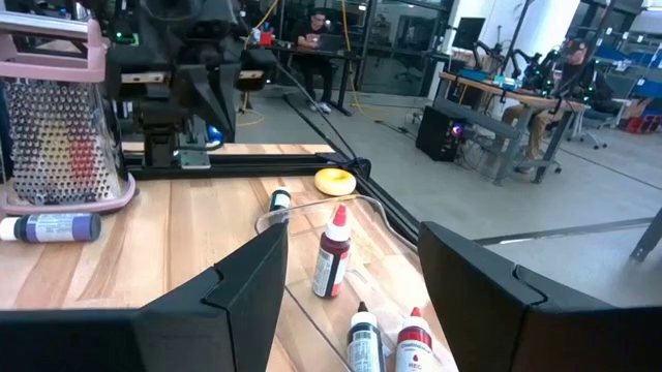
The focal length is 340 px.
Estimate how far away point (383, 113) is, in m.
5.13
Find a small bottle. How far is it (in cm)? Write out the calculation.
Location: (63, 226)
Edge pixels: (50, 214), (50, 240)
Size in pixels = 240 − 214 = 26 px
Real size ≈ 3.3 cm
Distance = focal length × real size / size in pixels = 340 × 3.3 / 26 = 43.2 cm
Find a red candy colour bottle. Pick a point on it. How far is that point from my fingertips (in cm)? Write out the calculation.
Where the fingertips would meet: pixel (361, 243), depth ≈ 10.9 cm
Red candy colour bottle: pixel (415, 358), depth ≈ 31.7 cm
Forward = object depth − fingertip depth = 31.7 − 10.9 = 20.8 cm
Right of the fingertips ≈ 7.1 cm
Down from the fingertips ≈ 14.5 cm
Total distance = √(forward² + right² + down²) = √(20.8² + 7.1² + 14.5²) = 26.3 cm
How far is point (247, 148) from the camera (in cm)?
80.5
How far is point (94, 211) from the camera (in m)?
0.47
